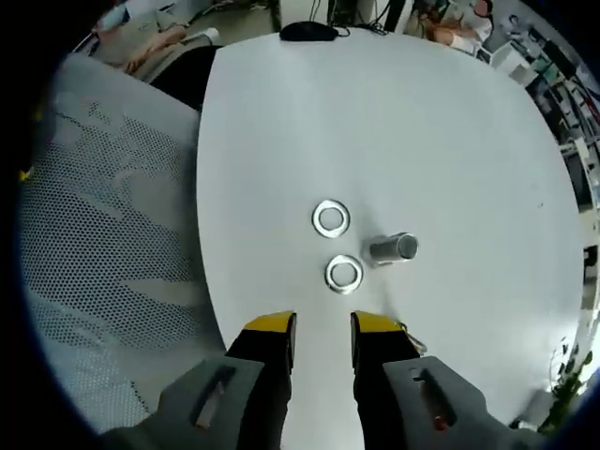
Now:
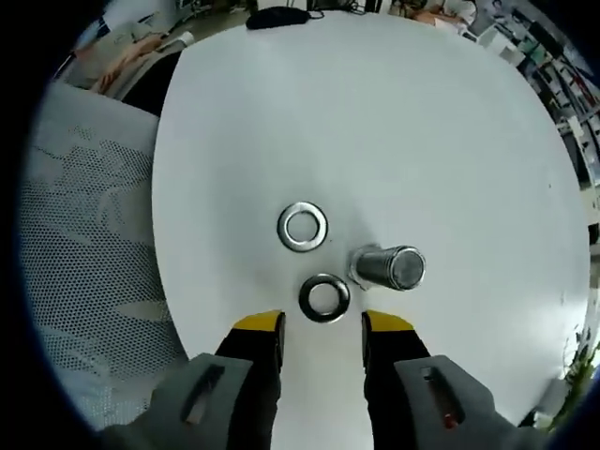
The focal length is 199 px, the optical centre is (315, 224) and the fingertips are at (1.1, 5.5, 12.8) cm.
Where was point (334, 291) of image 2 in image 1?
[352, 268]
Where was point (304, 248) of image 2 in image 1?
[330, 235]
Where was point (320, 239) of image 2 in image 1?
[343, 229]
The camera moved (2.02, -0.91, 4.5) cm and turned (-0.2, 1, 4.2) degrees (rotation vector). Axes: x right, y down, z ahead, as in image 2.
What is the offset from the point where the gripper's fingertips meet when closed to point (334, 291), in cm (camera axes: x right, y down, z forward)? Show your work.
In image 1: (352, 268)
Lens distortion: small
Corrected for the turn = (352, 268) rotated by (0.2, -1, -4.2) degrees = (351, 264)
Disparity in y = 264 - 291 = -27 px
Pixels from centre = 264 - 224 = 40 px
Depth = (focal length · move down - pixels from centre · move ahead) / disparity = (199 · (-0.91) - 40 · 4.5) / (-27) = (-181.09 - 180) / (-27) = -361.09 / (-27) = 13.4 cm
Right of the camera ≈ 1.4 cm
Down from the camera ≈ 4.7 cm
From the fingertips = (right, down, depth) - fingertips = (1.4, 4.7, 13.4) - (1.1, 5.5, 12.8) = (0.3, -0.8, 0.6) cm
Would the fingertips close on that exact spot? maybe
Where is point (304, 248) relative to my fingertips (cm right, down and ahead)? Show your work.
In image 1: (330, 235)
Lens distortion: small
Corrected for the turn = (330, 235) rotated by (0.2, -1, -4.2) degrees = (327, 233)
Disparity in x = 327 - 304 = 23 px
Pixels from centre = 327 - 315 = 12 px
Depth = (focal length · move right - pixels from centre · move ahead) / disparity = (199 · 2.02 - 12 · 4.5) / 23 = (401.98 - 54) / 23 = 347.98 / 23 = 15.1 cm
Right of the camera = (x - centre x) · depth / focal length = (304 - 315) · 15.1 / 199 = -0.8 cm
Down from the camera = (y - centre y) · depth / focal length = (248 - 224) · 15.1 / 199 = 1.8 cm
From the fingertips = (right, down, depth) - fingertips = (-0.8, 1.8, 15.1) - (1.1, 5.5, 12.8) = (-1.9, -3.7, 2.3) cm
Would the fingertips close on that exact spot? no
